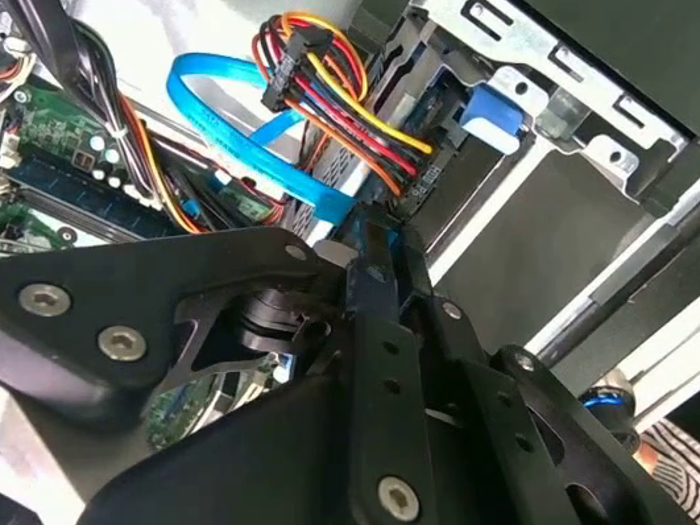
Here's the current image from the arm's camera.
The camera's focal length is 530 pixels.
Which has more distance from the camera: the surface at <373, 286> or the surface at <61, 515>? Answer: It's the surface at <373, 286>.
Can you tell how far the surface at <512, 69> is from the camera? Round it. Answer: It's roughly 0.13 m from the lens.
Tell me the distance from the camera to the surface at <121, 326>. Round it. Answer: About 0.07 m from the camera.
The surface at <108, 329> and the surface at <669, 111>: which of them is farther from the lens? Answer: Farther: the surface at <669, 111>
Calculate the distance from the surface at <108, 329> to the surface at <61, 515>. Round it. Answer: It comes to 0.02 m.
Can you measure the surface at <512, 69> to the surface at <70, 364>? Round it. Answer: Roughly 0.12 m in a straight line.
